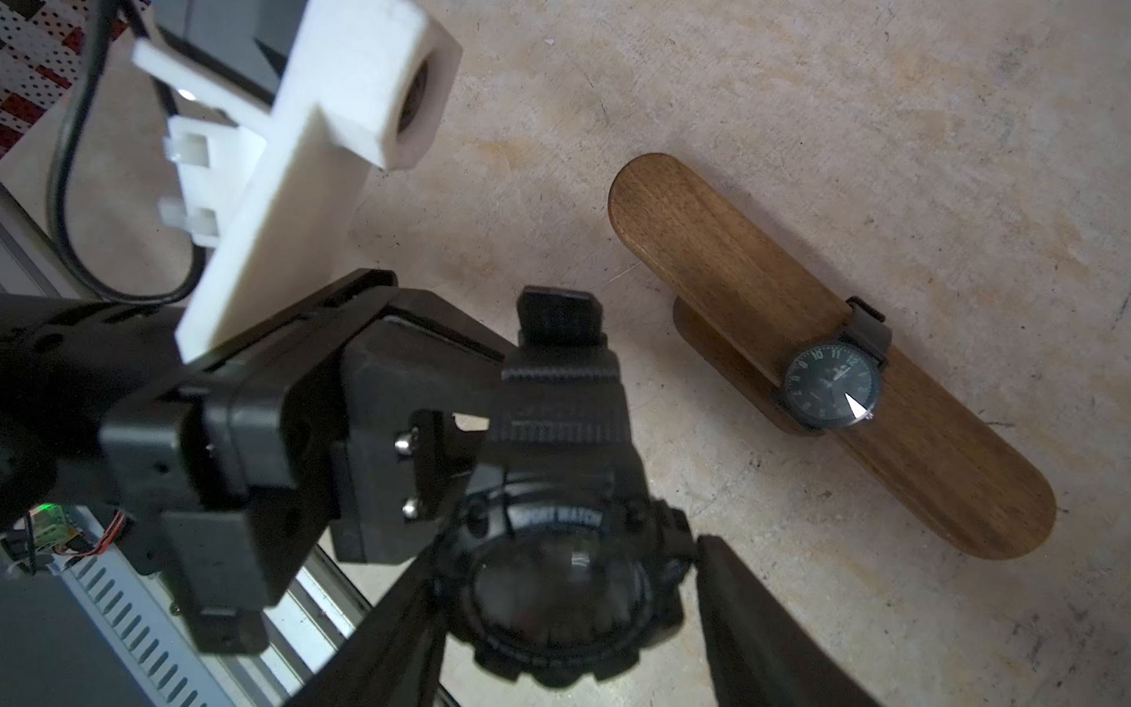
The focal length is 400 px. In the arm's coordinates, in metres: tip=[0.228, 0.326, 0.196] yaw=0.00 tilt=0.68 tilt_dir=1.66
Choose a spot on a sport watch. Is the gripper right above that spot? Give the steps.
Sport watch: at (550, 587)
Where the gripper would land: (571, 573)
Offset right in the image ≈ -0.002 m
Offset up in the image ≈ 0.003 m
Image right, in the arm's axes = (cos(yaw), sin(yaw)) = (cos(0.00), sin(0.00)) = (1.000, 0.000)
Image up, in the arm's axes = (-sin(yaw), cos(yaw)) = (0.000, 1.000)
Move = offset right × image right + offset up × image up = -0.002 × (1.000, 0.000) + 0.003 × (0.000, 1.000) = (-0.002, 0.003) m
Target = tip + move = (0.228, 0.326) + (-0.002, 0.003) = (0.226, 0.329) m
Distance to move = √((-0.002)² + 0.003²) = 0.004 m
Lined up (within 0.02 m)? 0.004 < 0.02, so yes
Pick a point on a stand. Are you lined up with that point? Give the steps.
Stand: at (735, 263)
Where the gripper would land: (571, 573)
Offset right in the image ≈ 0.078 m
Offset up in the image ≈ 0.113 m
Image right, in the arm's axes = (cos(yaw), sin(yaw)) = (cos(0.00), sin(0.00)) = (1.000, 0.000)
Image up, in the arm's axes = (-sin(yaw), cos(yaw)) = (0.000, 1.000)
Move = offset right × image right + offset up × image up = 0.078 × (1.000, 0.000) + 0.113 × (0.000, 1.000) = (0.078, 0.113) m
Target = tip + move = (0.228, 0.326) + (0.078, 0.113) = (0.306, 0.439) m
Distance to move = √(0.078² + 0.113²) = 0.137 m
Lined up (within 0.02 m)? 0.137 ≥ 0.02, so no
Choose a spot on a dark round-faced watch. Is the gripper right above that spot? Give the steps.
Dark round-faced watch: at (828, 382)
Where the gripper would land: (571, 573)
Offset right in the image ≈ 0.116 m
Offset up in the image ≈ 0.056 m
Image right, in the arm's axes = (cos(yaw), sin(yaw)) = (cos(0.00), sin(0.00)) = (1.000, 0.000)
Image up, in the arm's axes = (-sin(yaw), cos(yaw)) = (0.000, 1.000)
Move = offset right × image right + offset up × image up = 0.116 × (1.000, 0.000) + 0.056 × (0.000, 1.000) = (0.116, 0.056) m
Target = tip + move = (0.228, 0.326) + (0.116, 0.056) = (0.344, 0.382) m
Distance to move = √(0.116² + 0.056²) = 0.129 m
Lined up (within 0.02 m)? 0.129 ≥ 0.02, so no
